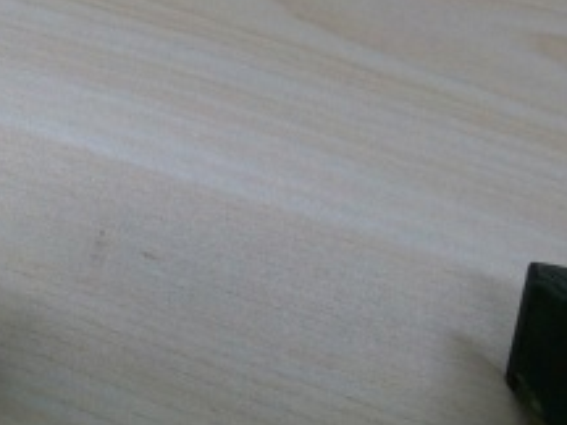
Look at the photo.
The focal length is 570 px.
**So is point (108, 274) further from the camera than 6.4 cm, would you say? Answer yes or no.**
Yes

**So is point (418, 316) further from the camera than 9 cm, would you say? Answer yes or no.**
Yes

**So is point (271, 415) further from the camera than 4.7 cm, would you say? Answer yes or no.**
Yes

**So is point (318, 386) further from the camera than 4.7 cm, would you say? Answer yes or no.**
Yes

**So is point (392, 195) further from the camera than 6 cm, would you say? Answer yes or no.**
Yes

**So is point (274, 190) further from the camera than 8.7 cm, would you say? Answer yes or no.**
Yes

